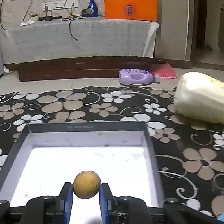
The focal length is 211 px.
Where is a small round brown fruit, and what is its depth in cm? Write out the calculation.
Location: (87, 184)
Opposite edges: (82, 199), (90, 170)
Size in pixels = sqrt((90 - 82)^2 + (199 - 170)^2) = 30 px
Physical size: about 2.3 cm
Distance from the camera = focal length * physical size / size in pixels = 211 * 2.3 / 30 = 16.2 cm
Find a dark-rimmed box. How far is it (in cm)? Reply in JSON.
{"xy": [152, 165], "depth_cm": 23.4}
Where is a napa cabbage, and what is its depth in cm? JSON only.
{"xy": [216, 103], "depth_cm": 31.0}
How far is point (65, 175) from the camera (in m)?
0.271
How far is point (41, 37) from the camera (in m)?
1.534
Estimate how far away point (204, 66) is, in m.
2.040
